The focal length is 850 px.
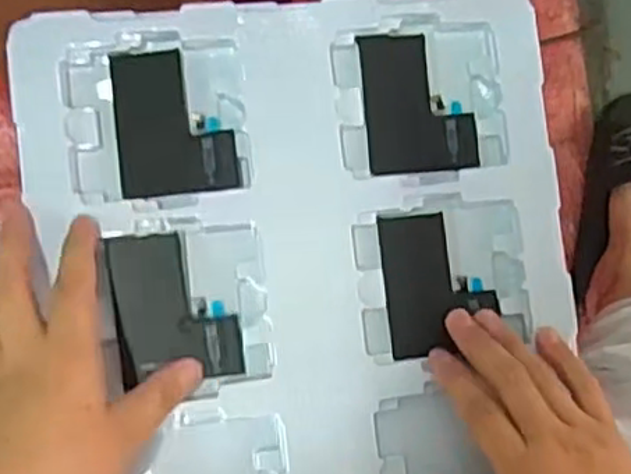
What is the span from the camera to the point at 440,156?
1.523 feet

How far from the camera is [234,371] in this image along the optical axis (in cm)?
44.6

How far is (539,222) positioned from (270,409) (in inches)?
6.89

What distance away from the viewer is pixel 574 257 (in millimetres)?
991

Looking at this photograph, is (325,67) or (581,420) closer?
(581,420)

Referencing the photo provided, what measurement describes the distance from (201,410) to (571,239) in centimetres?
67.5

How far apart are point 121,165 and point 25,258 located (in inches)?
2.83

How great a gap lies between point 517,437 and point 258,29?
251 mm

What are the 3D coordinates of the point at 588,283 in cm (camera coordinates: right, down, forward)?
(31.3, 5.3, 94.3)

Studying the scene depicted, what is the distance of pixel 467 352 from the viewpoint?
427 mm

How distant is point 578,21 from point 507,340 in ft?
2.332

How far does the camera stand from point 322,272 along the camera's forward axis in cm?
44.5

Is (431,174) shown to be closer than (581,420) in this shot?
No

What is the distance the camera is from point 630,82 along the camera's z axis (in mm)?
1054

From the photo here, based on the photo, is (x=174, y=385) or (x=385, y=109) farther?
(x=385, y=109)

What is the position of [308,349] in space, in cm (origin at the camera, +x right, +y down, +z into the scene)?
(-0.3, 5.9, 44.0)

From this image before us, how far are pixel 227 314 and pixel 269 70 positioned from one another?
0.131 metres

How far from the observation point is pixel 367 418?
1.424 ft

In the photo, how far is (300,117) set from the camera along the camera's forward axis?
45.8 cm

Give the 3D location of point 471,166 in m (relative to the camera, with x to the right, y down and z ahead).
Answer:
(0.086, -0.038, 0.463)

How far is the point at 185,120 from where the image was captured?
46.3 cm
